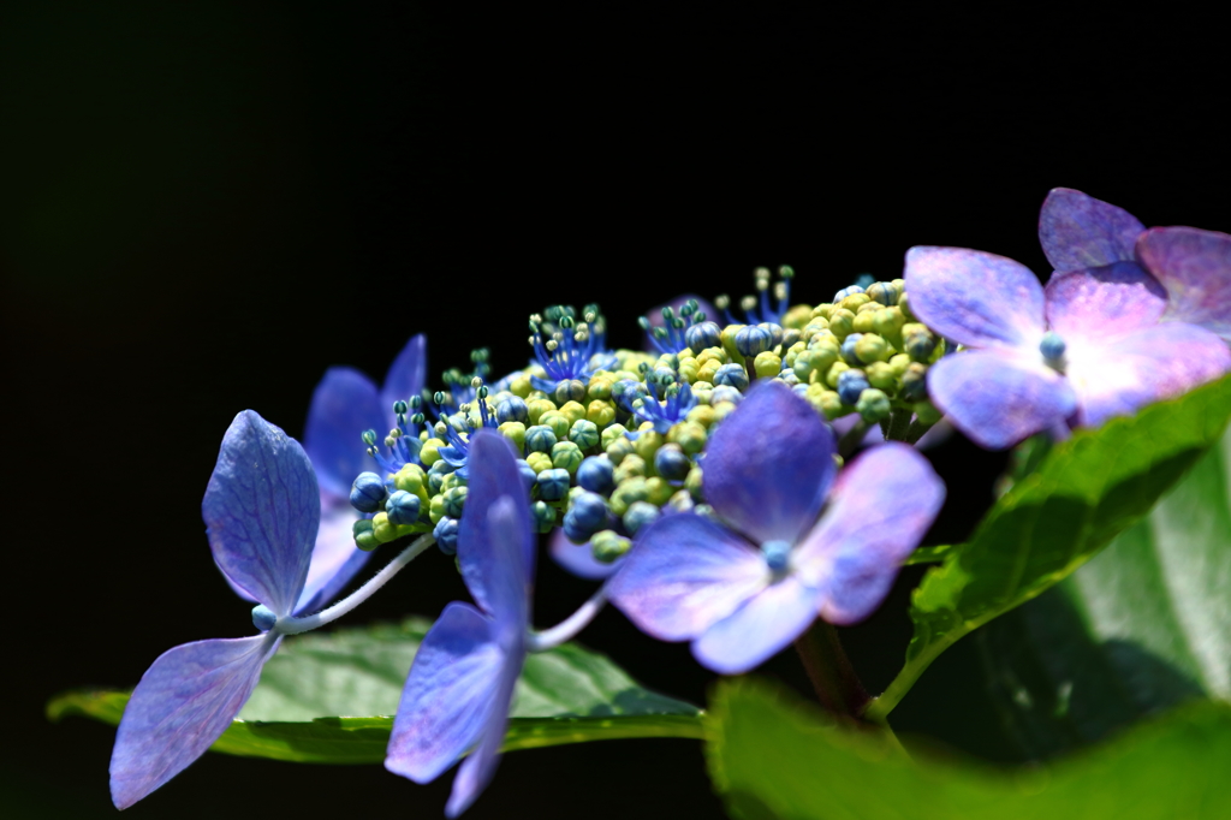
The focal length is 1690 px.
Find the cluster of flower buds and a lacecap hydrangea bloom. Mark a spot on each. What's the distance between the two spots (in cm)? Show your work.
Cluster of flower buds: pixel (642, 410), depth ≈ 16.0 cm
Lacecap hydrangea bloom: pixel (775, 535), depth ≈ 14.2 cm
Offset across the image ≈ 1.5 cm
Depth offset = 16.0 − 14.2 = 1.8 cm
Total distance = √(offset across the image² + depth offset²) = √(1.5² + 1.8²) = 2.3 cm
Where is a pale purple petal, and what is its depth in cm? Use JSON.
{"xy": [262, 511], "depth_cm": 16.0}
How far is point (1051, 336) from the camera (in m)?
0.147
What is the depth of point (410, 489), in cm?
16.4
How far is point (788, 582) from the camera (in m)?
0.139
